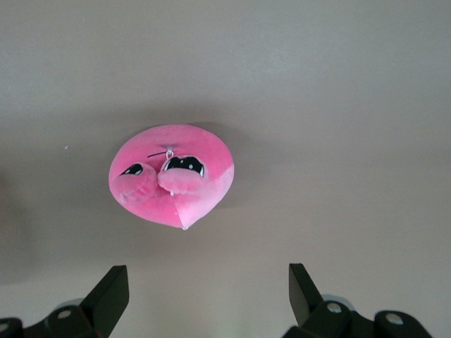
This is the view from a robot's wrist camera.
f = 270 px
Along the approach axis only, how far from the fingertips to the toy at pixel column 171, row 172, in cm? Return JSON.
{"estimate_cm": 15.4}

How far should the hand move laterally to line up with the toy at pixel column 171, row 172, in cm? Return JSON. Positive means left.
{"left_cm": 5.1}

